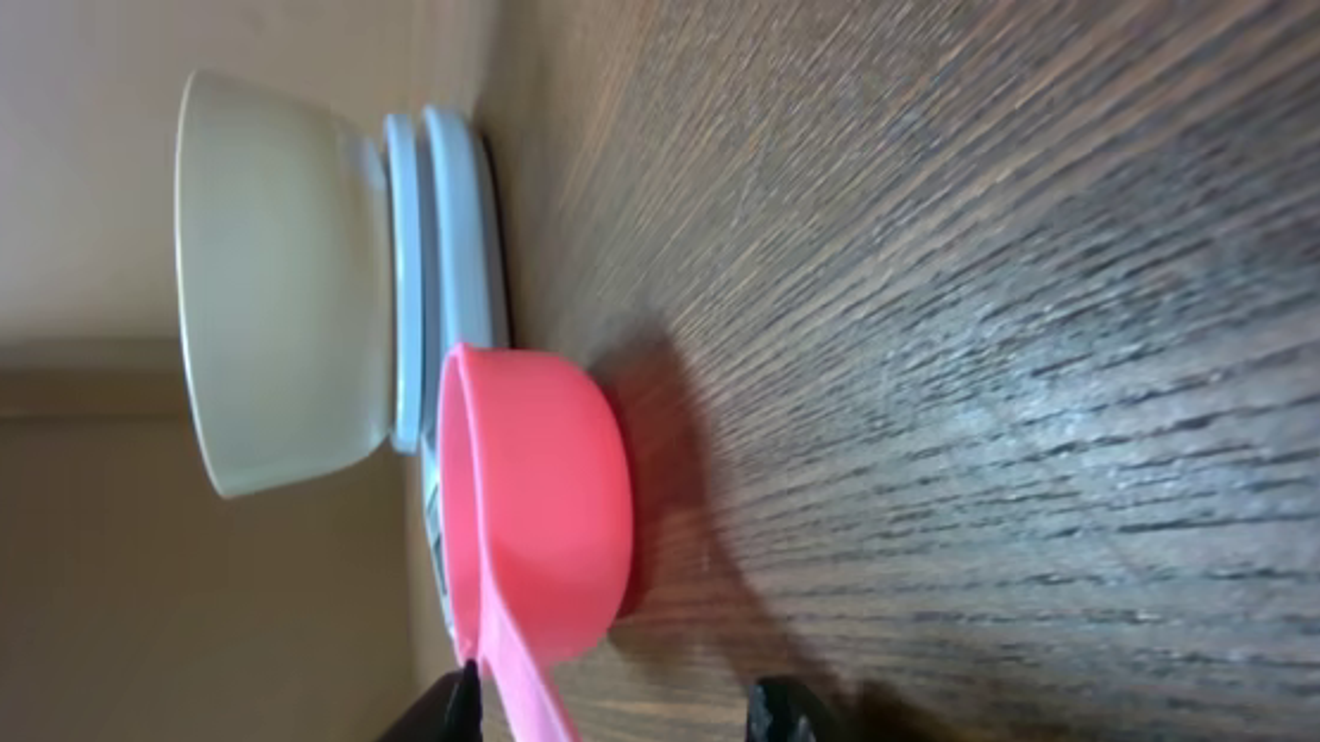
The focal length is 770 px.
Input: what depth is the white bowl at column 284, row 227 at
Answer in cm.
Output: approx. 25.1 centimetres
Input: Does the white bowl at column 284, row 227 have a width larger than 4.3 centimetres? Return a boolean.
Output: true
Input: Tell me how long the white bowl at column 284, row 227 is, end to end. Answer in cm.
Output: approx. 14.2 centimetres
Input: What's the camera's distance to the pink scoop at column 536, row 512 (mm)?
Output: approx. 141 millimetres
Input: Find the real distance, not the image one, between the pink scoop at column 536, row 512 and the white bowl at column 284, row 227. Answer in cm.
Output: approx. 16.7 centimetres
